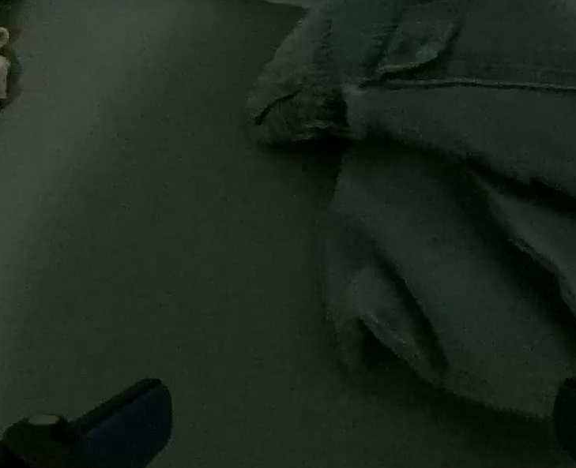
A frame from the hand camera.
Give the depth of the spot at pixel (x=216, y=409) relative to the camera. approximately 286 millimeters
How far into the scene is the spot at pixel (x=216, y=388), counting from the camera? approximately 292 millimeters
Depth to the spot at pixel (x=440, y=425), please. approximately 273 millimeters
